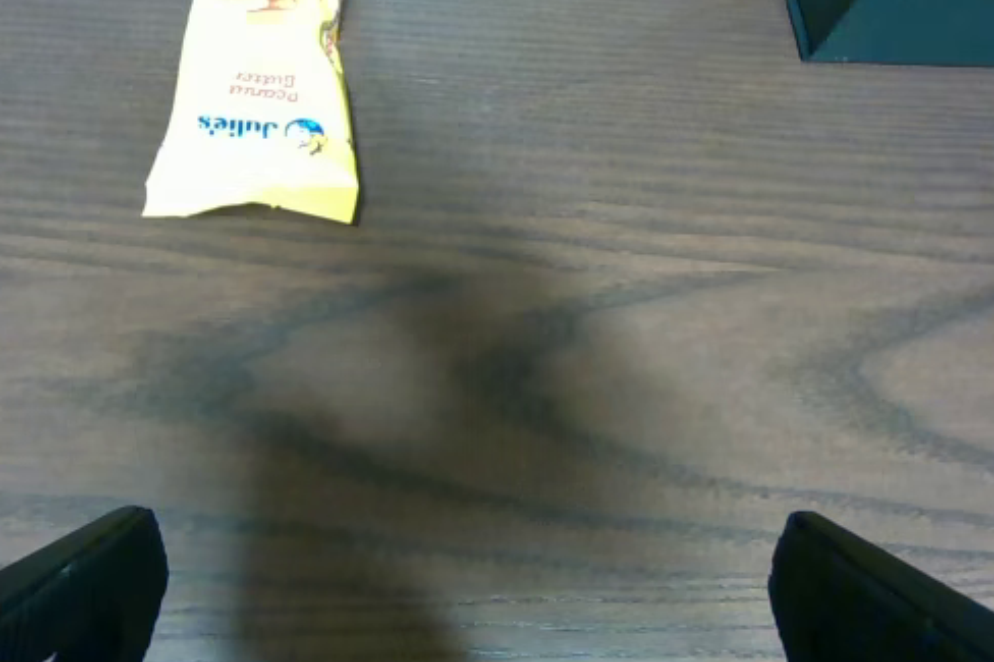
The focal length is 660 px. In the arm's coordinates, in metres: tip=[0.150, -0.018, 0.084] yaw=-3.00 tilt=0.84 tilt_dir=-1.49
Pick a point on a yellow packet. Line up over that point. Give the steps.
Yellow packet: pixel (257, 147)
Going straight down, the gripper lands at: (433, 559)
Gap right in the picture ≈ -0.060 m
Gap up in the picture ≈ 0.120 m
Picture right, in the arm's axes = (cos(yaw), sin(yaw)) = (cos(-3.00), sin(-3.00)) = (-0.990, -0.141)
Picture up, in the arm's axes = (-sin(yaw), cos(yaw)) = (0.141, -0.990)
Move = gap right × picture right + gap up × picture up = -0.060 × (-0.990, -0.141) + 0.120 × (0.141, -0.990) = (0.076, -0.110) m
New position = tip + move = (0.150, -0.018) + (0.076, -0.110) = (0.226, -0.128) m
Length of the move = √(0.076² + (-0.110)²) = 0.134 m
Already lined up (within 0.02 m)? 0.134 ≥ 0.02, so no
